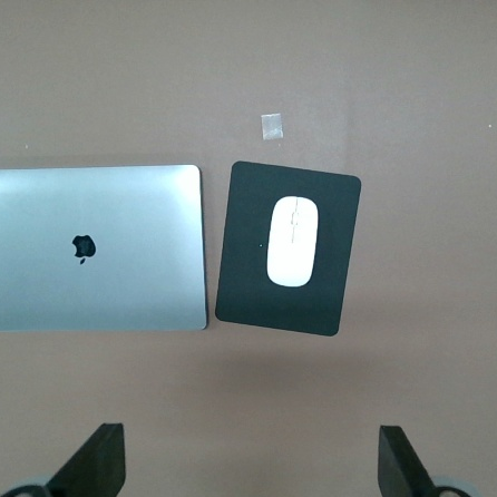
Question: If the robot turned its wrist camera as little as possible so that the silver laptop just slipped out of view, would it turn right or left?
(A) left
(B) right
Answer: B

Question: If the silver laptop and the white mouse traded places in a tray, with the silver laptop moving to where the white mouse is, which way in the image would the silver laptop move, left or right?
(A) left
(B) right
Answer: B

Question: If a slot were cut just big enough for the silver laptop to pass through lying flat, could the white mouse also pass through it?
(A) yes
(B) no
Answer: A

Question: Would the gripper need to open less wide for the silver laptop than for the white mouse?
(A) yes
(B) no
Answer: B

